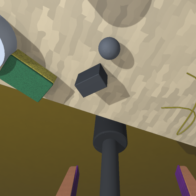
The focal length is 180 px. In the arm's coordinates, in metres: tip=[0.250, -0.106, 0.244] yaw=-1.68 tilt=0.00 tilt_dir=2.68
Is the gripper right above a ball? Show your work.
Ball: pixel (109, 48)
Spot straight below the gripper: (117, 48)
Gap right in the image ≈ -0.014 m
Gap up in the image ≈ 0.002 m
Image right, in the arm's axes = (cos(yaw), sin(yaw)) = (cos(-1.68), sin(-1.68)) = (-0.109, -0.994)
Image up, in the arm's axes = (-sin(yaw), cos(yaw)) = (0.994, -0.109)
Move = gap right * image right + gap up * image up = -0.014 * (-0.109, -0.994) + 0.002 * (0.994, -0.109) = (0.004, 0.014) m
Target = tip + move = (0.250, -0.106) + (0.004, 0.014) = (0.254, -0.092) m
Distance to move = sqrt(0.004^2 + 0.014^2) = 0.015 m
Lined up (within 0.02 m)? 0.015 < 0.02, so yes
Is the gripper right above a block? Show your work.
Block: pixel (91, 80)
Spot straight below the gripper: (117, 48)
Gap right in the image ≈ -0.047 m
Gap up in the image ≈ -0.053 m
Image right, in the arm's axes = (cos(yaw), sin(yaw)) = (cos(-1.68), sin(-1.68)) = (-0.109, -0.994)
Image up, in the arm's axes = (-sin(yaw), cos(yaw)) = (0.994, -0.109)
Move = gap right * image right + gap up * image up = -0.047 * (-0.109, -0.994) + (-0.053) * (0.994, -0.109) = (-0.048, 0.052) m
Target = tip + move = (0.250, -0.106) + (-0.048, 0.052) = (0.202, -0.054) m
Distance to move = sqrt((-0.048)^2 + 0.052^2) = 0.071 m
Lined up (within 0.02 m)? 0.071 >= 0.02, so no
